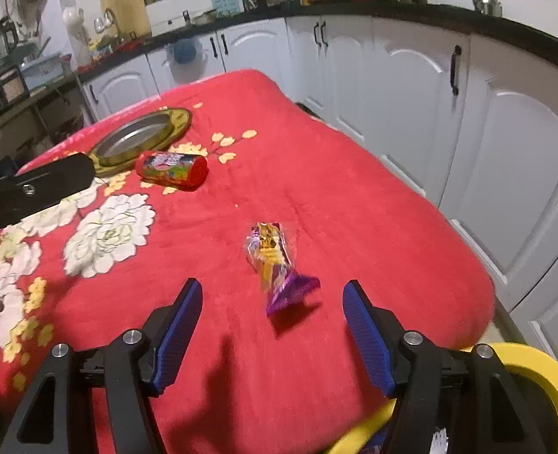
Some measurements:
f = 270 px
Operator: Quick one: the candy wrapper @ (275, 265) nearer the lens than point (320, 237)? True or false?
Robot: True.
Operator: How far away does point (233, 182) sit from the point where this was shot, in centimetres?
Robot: 24.7 centimetres.
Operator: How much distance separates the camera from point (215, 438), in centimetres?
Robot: 10.5 centimetres.
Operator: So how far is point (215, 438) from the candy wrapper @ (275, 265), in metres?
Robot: 0.107 metres.
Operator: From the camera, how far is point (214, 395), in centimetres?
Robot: 12.2 centimetres.
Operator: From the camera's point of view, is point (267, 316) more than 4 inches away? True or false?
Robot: True.
